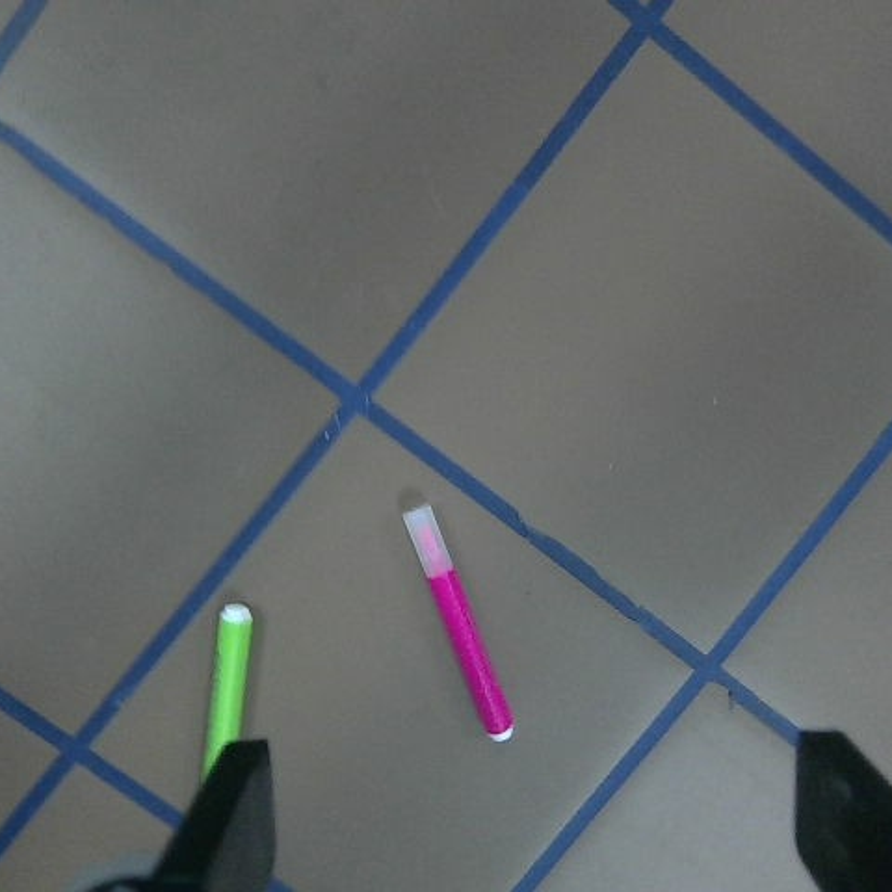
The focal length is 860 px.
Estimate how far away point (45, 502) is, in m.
0.439
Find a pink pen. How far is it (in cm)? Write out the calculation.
Location: (487, 695)
Edge pixels: (415, 508), (505, 740)
Apparent span = √((505 − 415)² + (740 − 508)²) = 249 px
Real span ≈ 13.6 cm
Depth = focal length × real span / apparent span = 860 × 13.6 / 249 = 47.0 cm
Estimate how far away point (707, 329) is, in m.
0.447
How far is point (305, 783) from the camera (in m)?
0.463
